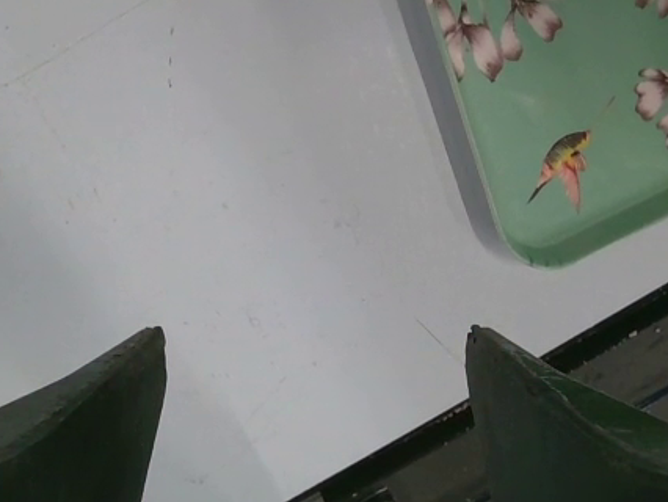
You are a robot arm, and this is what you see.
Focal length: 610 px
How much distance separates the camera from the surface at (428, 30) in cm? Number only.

35.5

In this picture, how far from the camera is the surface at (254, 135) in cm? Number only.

34.7

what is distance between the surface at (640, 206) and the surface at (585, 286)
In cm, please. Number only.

6.5

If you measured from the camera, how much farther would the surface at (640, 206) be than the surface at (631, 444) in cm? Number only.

34.1

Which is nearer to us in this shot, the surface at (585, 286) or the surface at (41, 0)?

surface at (41, 0)

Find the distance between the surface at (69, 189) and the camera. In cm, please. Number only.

32.7

